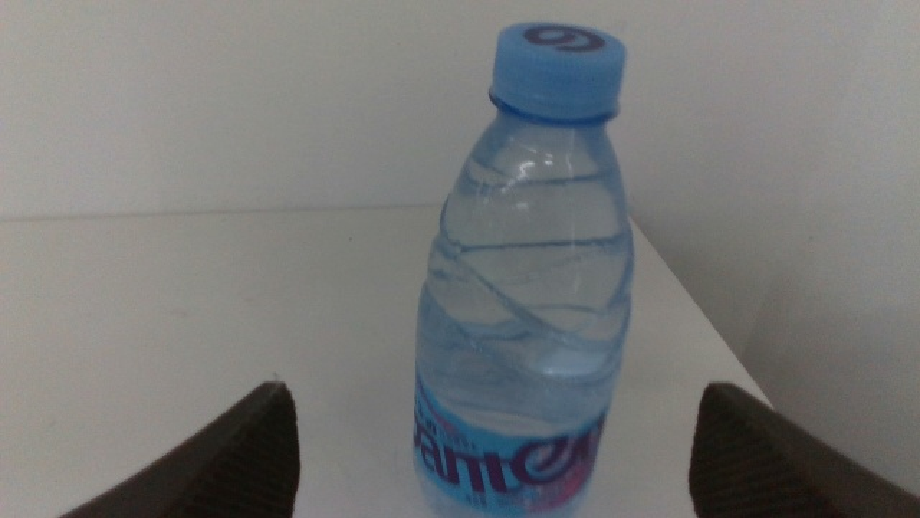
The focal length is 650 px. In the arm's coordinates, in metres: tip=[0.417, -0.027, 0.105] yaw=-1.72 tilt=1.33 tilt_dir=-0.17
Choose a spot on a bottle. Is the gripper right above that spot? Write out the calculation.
Bottle: at (493, 387)
Spot straight below the gripper: below the picture
Error right in the picture ≈ 0.006 m
Error up in the picture ≈ 0.052 m
Picture right, in the arm's axes = (cos(yaw), sin(yaw)) = (cos(-1.72), sin(-1.72)) = (-0.149, -0.989)
Picture up, in the arm's axes = (-sin(yaw), cos(yaw)) = (0.989, -0.149)
Move = error right * picture right + error up * picture up = 0.006 * (-0.149, -0.989) + 0.052 * (0.989, -0.149) = (0.051, -0.014) m
Goal = tip + move = (0.417, -0.027) + (0.051, -0.014) = (0.468, -0.041) m
Length of the move = sqrt(0.051^2 + (-0.014)^2) = 0.053 m
Lined up (within 0.02 m)? 0.053 >= 0.02, so no
